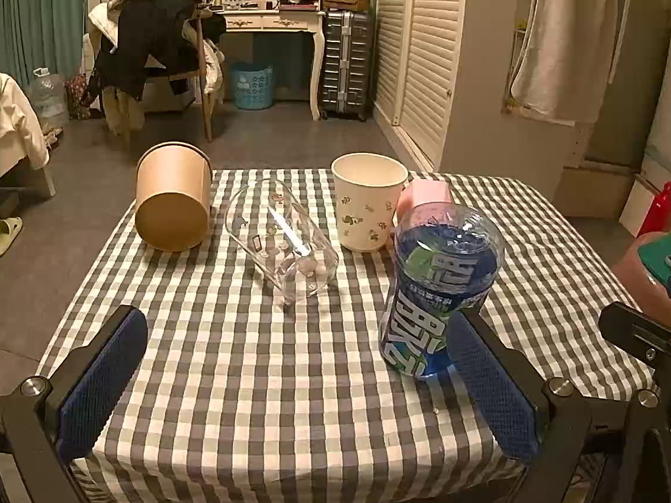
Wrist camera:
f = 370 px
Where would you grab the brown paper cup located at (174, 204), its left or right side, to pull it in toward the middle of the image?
Right
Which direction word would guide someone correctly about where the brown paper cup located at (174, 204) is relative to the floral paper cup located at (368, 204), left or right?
Left
